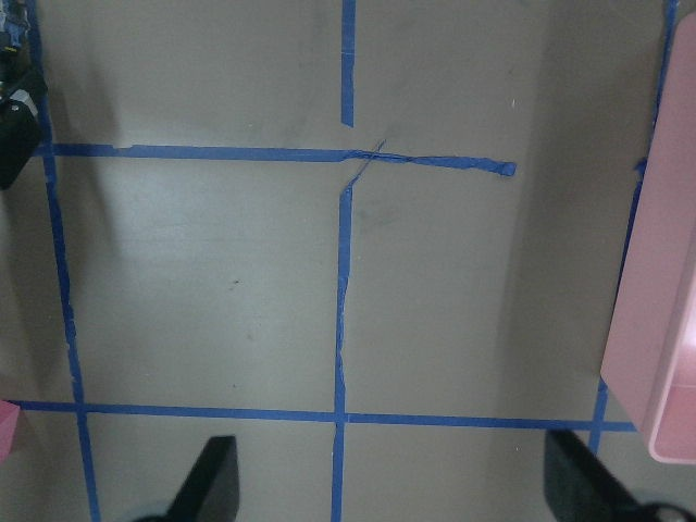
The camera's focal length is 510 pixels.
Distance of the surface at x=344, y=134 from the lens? approx. 400 mm
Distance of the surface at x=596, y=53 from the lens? approx. 380 mm
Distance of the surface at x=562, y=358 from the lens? approx. 444 mm
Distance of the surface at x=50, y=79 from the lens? approx. 394 mm
